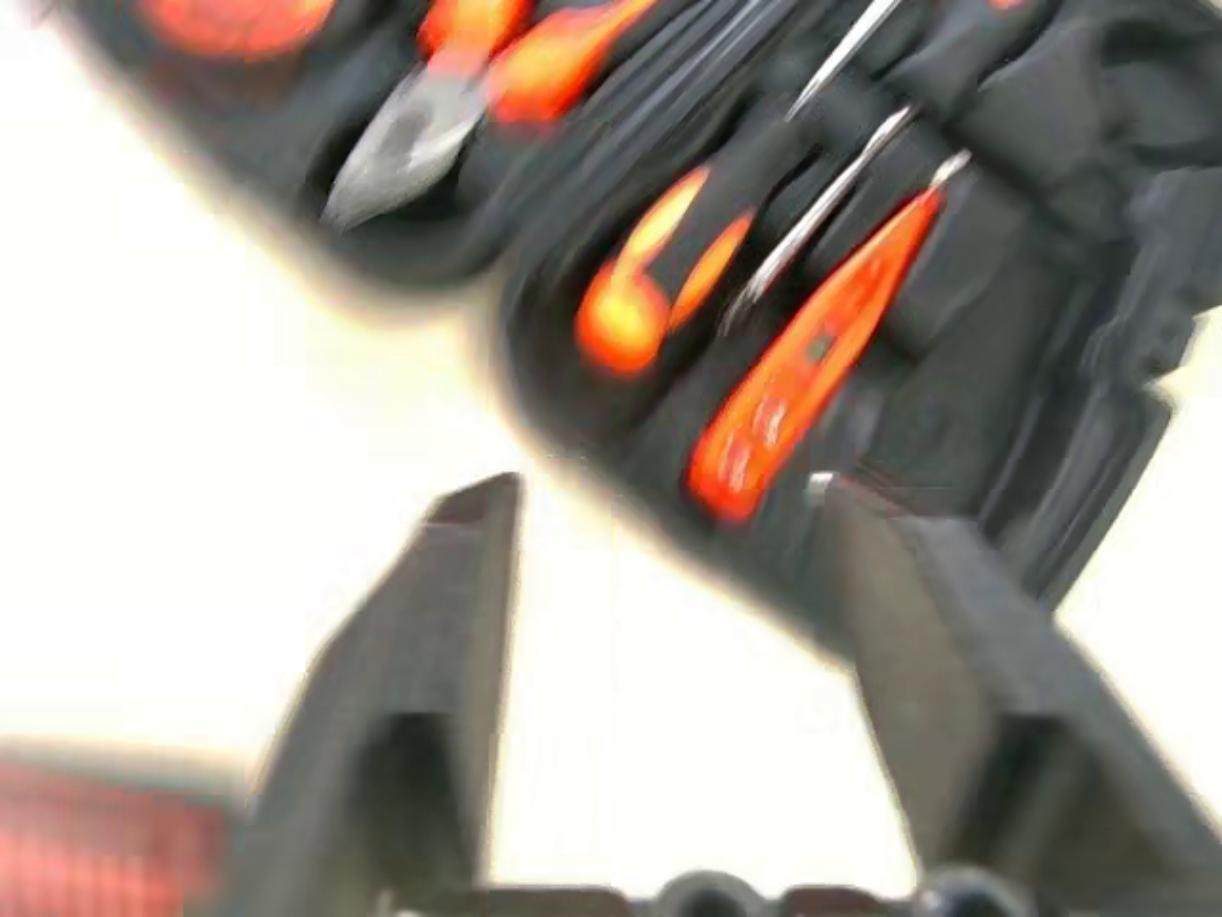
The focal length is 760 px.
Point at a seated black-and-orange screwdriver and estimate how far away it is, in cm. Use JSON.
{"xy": [778, 402], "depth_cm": 16.9}
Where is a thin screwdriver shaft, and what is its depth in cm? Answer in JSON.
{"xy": [833, 195], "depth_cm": 19.2}
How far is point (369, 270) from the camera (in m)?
0.162
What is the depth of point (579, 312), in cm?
17.0
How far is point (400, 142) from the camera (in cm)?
16.9
